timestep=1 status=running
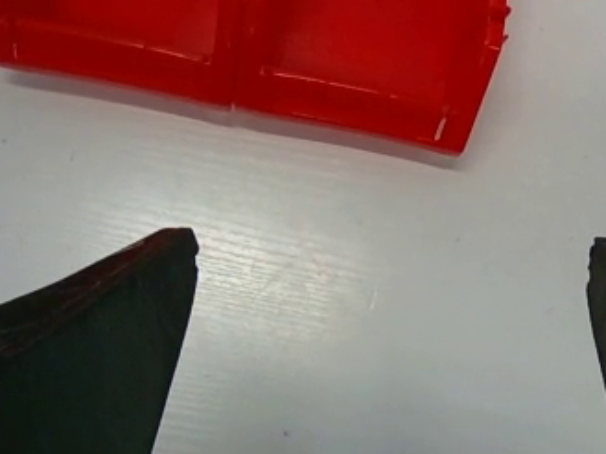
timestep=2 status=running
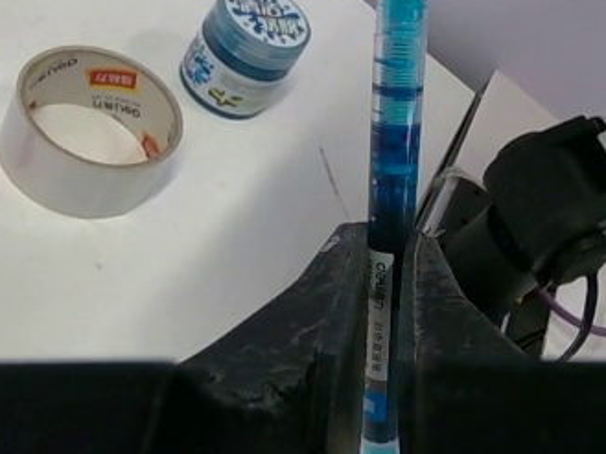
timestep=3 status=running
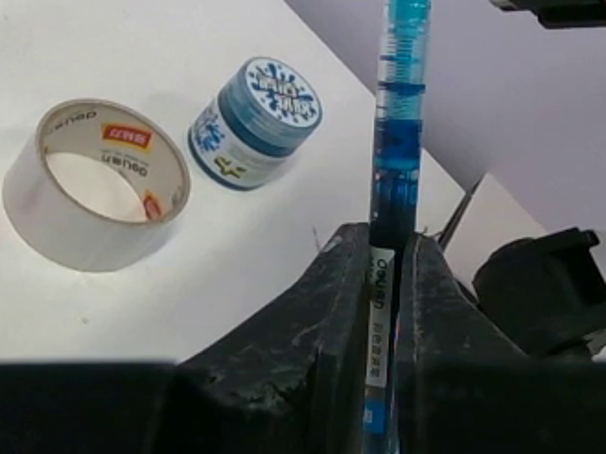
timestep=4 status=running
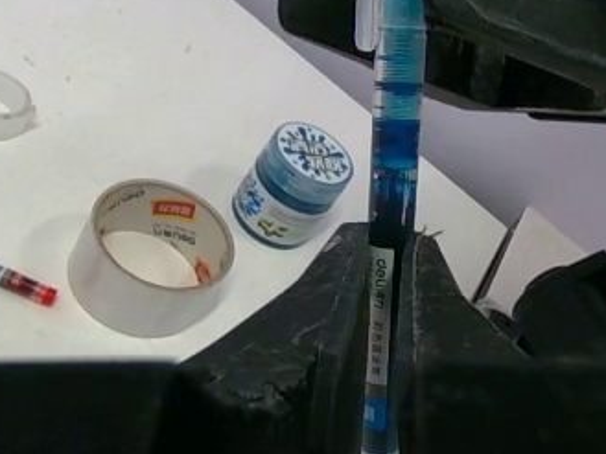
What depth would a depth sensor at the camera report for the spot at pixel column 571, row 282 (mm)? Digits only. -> 431
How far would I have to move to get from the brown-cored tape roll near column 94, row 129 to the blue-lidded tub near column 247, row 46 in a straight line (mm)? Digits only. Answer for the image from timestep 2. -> 102
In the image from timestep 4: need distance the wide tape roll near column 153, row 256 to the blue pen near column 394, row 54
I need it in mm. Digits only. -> 368
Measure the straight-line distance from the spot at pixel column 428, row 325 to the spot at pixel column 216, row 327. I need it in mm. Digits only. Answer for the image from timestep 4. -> 383
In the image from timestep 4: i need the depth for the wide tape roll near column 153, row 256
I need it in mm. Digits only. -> 481
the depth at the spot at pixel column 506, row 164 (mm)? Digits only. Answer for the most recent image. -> 736
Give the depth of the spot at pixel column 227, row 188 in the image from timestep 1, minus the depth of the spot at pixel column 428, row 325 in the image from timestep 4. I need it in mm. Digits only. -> 295
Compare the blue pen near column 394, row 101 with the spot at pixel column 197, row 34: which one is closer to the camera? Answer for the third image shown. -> blue pen near column 394, row 101
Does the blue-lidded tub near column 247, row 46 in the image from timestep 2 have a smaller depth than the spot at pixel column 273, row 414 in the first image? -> no
